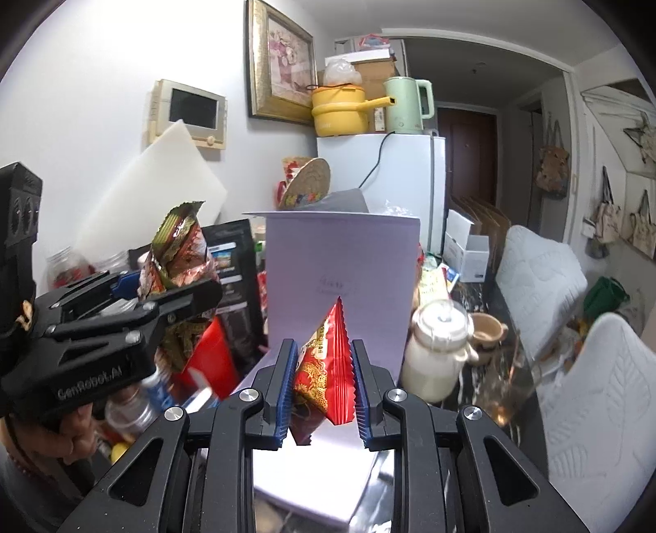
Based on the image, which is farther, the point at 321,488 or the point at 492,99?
the point at 492,99

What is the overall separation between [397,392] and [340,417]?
2.3 centimetres

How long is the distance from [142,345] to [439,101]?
4.072 metres

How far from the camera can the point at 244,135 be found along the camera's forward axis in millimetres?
644

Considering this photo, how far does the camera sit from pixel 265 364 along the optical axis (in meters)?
0.404

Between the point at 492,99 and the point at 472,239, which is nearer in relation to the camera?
the point at 472,239

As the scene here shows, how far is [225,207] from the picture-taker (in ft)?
2.102

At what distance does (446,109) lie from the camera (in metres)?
2.714

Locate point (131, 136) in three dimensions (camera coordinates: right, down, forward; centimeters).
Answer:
(-37.6, -28.0, 32.7)

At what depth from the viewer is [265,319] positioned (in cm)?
45.3

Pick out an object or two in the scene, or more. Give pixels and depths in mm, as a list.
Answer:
- fridge [411,181]: 867 mm
- small red snack packet [329,378]: 88 mm
- small cup [488,329]: 411 mm
- white lidded pot [439,357]: 305 mm

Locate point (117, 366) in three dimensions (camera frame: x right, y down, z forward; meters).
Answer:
(-0.082, 0.035, 0.071)

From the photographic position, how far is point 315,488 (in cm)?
24.2

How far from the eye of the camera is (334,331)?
10.1 centimetres

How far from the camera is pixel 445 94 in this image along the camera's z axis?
7.543 ft

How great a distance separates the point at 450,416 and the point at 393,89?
105.0cm

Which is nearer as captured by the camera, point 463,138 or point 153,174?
point 153,174

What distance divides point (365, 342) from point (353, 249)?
13.1 cm
